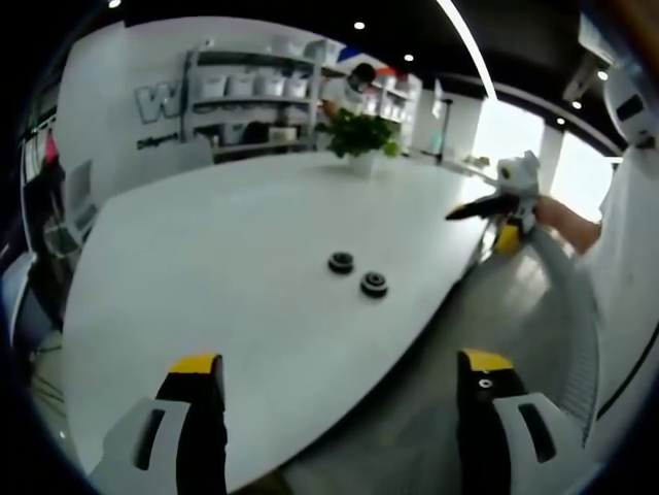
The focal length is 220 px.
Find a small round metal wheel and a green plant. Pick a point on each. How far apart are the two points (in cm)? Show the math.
Small round metal wheel: pixel (374, 283), depth ~ 31.9 cm
Green plant: pixel (357, 134), depth ~ 82.6 cm
Difference across the image ~ 54.5 cm
Depth difference = 82.6 - 31.9 = 50.7 cm
Straight-line distance = sqrt(difference across the image**2 + depth difference**2) = sqrt(54.5**2 + 50.7**2) = 74.4 cm
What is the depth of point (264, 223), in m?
0.478
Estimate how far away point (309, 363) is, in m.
0.222
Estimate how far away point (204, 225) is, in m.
0.448
